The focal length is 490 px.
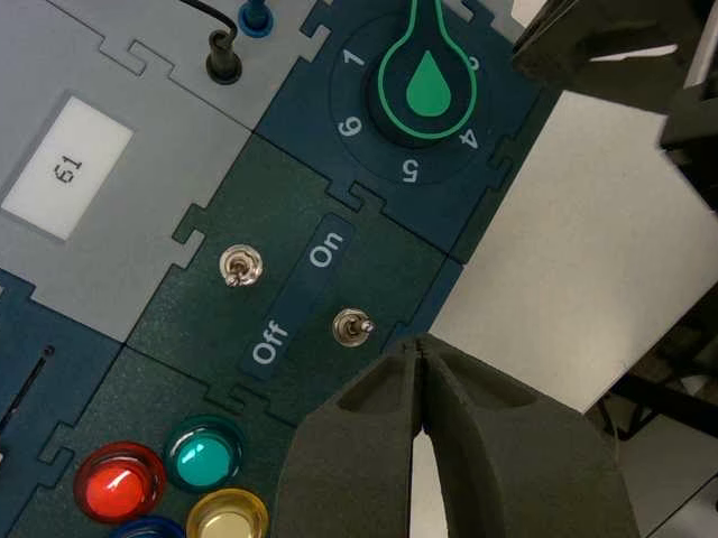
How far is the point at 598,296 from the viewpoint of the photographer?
33.6 cm

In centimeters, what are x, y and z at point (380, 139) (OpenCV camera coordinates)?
(1.0, -5.6, 21.1)

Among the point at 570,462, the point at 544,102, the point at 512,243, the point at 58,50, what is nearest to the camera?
the point at 570,462

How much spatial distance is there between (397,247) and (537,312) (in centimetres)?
15.8

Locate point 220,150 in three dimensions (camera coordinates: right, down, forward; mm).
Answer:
(-55, -48, 198)

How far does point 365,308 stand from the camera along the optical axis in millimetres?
214

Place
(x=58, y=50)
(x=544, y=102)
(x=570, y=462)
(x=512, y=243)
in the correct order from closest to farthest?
(x=570, y=462)
(x=58, y=50)
(x=544, y=102)
(x=512, y=243)

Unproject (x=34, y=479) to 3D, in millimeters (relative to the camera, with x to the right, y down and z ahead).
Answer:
(-125, 81, 192)

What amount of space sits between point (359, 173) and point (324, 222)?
0.086 feet

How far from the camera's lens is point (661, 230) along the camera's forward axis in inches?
13.54

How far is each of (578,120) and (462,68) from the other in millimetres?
170

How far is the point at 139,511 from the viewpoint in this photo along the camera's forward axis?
0.647 feet

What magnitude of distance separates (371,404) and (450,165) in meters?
0.151

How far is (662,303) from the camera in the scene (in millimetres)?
350

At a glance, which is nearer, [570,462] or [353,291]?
[570,462]

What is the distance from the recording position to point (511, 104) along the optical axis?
0.222 meters

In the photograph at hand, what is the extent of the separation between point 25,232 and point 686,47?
0.228 metres

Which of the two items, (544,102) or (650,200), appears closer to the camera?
(544,102)

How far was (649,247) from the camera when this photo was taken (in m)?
0.343

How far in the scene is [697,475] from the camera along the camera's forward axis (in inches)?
18.94

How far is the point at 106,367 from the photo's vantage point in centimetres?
19.5

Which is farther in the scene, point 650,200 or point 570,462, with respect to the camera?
point 650,200

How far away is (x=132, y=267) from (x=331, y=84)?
109 millimetres
